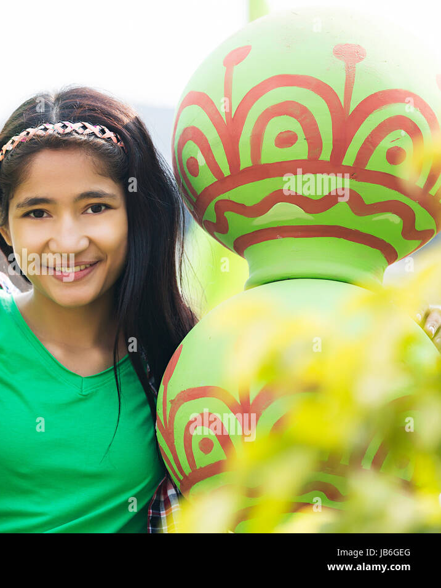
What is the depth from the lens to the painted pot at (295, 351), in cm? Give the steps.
Edges: (157, 399), (439, 397)
Real span parallel to the image plane ≈ 26.0 cm
Span in the image = √((439 - 157)² + (399 - 397)²) = 282 px
Focal length ≈ 1990 px
Distance from the camera = focal length × real span / span in the image = 1990 × 26.0 / 282 = 183.5 cm
